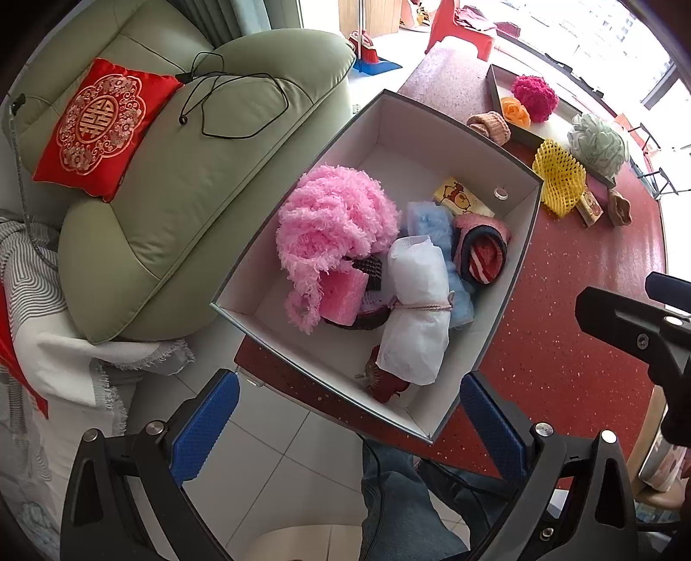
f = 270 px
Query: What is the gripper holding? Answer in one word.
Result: Nothing
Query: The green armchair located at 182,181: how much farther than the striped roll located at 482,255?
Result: Roughly 20.8 cm.
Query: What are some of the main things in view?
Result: Armchair, cushion, box, cloth rolls, table, cable
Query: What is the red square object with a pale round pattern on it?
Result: A cushion
